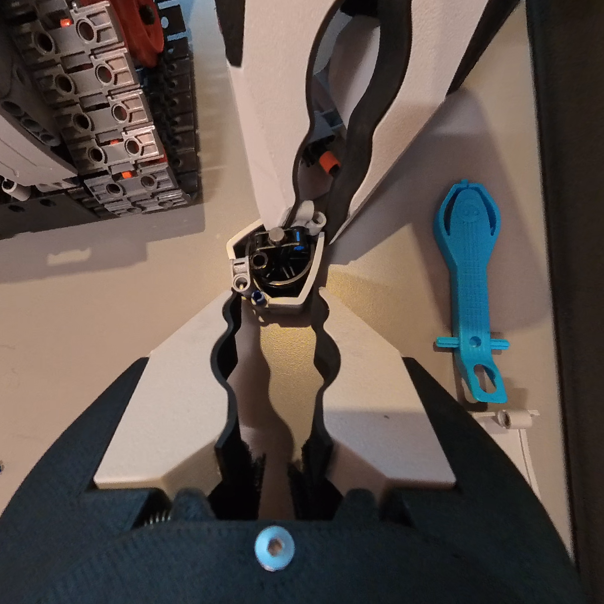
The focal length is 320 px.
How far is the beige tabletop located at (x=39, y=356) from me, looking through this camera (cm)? roughly 15.9 centimeters
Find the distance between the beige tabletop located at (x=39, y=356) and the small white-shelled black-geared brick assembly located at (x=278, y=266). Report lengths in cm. roughly 13.8 centimeters
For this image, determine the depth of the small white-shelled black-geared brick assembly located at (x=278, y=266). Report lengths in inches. roughly 5.5 inches
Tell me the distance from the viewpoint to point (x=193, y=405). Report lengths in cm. roughly 7.4 centimeters
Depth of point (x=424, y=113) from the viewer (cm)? roughly 11.3 centimeters
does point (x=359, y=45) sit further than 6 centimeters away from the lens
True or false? true
